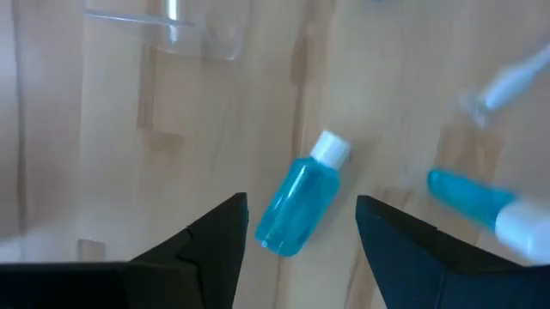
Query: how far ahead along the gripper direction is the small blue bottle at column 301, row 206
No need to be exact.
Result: About 6 cm.
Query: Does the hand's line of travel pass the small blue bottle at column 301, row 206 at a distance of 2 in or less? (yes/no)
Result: Yes.
